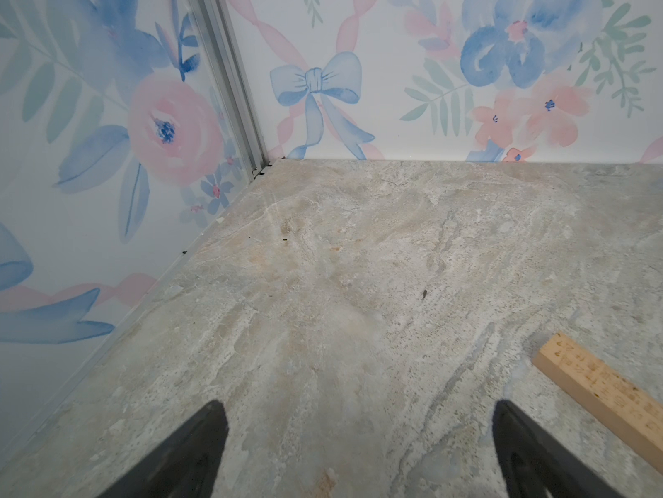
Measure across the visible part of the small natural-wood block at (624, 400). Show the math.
Real span ≈ 2.7 cm
Edge pixels: (606, 426), (635, 386)
Apparent span = √((635 - 606)² + (426 - 386)²) = 49 px
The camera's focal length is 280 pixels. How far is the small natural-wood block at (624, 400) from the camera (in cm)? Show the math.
Distance from the camera = focal length × real span / apparent span = 280 × 2.7 / 49 = 15.4 cm
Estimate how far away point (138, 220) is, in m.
0.31
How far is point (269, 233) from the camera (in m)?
0.31
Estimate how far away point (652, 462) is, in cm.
14.3
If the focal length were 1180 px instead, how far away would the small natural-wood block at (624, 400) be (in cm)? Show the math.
Distance from the camera = focal length × real span / apparent span = 1180 × 2.7 / 49 = 65.0 cm
